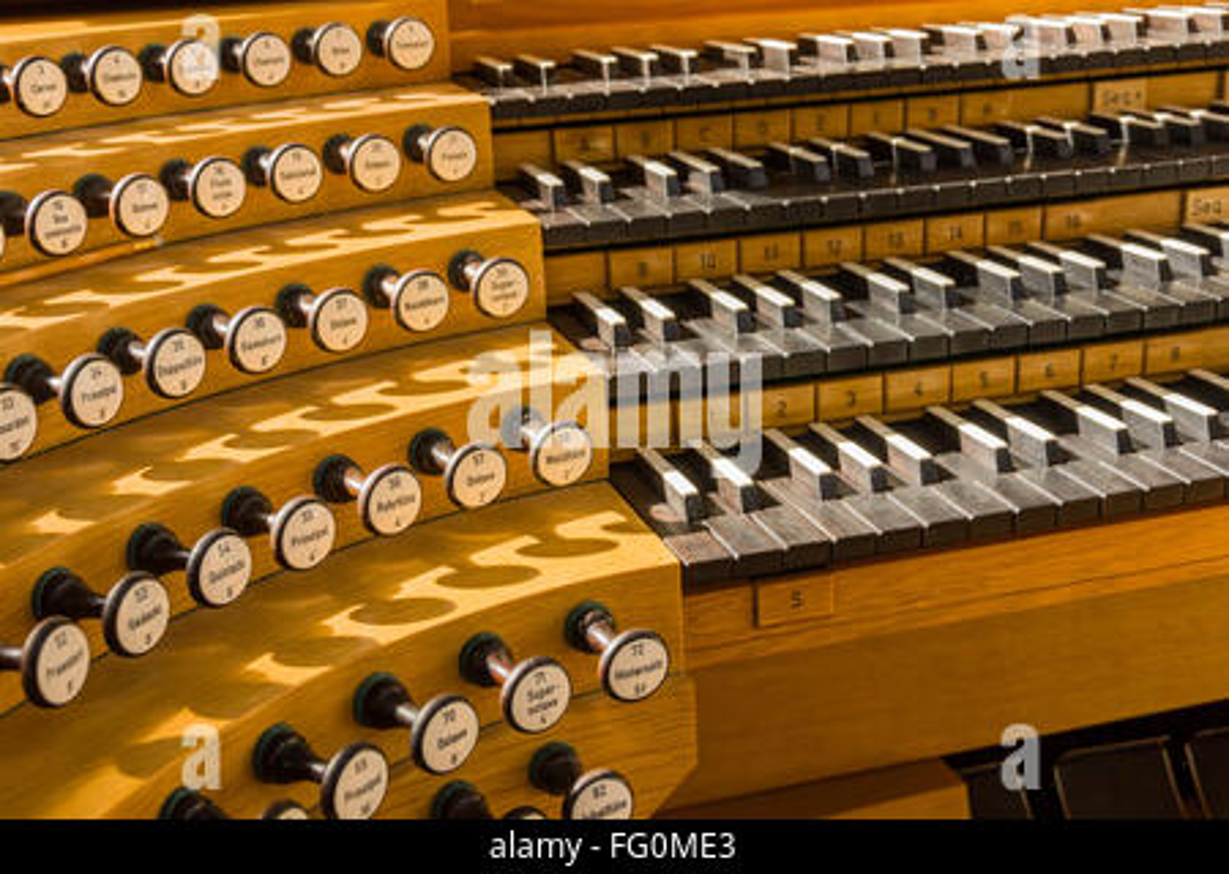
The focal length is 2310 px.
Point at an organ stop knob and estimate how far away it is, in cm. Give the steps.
Position in the image: (211, 812)
Edge pixels: (162, 804), (307, 812)
Apparent size = sqrt((307 - 162)^2 + (812 - 804)^2) = 145 px
Real size ≈ 5.5 cm
Distance from the camera = focal length * real size / apparent size = 2310 * 5.5 / 145 = 87.6 cm
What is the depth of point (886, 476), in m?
1.12
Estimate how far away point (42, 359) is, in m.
1.01
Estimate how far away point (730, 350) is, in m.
1.16
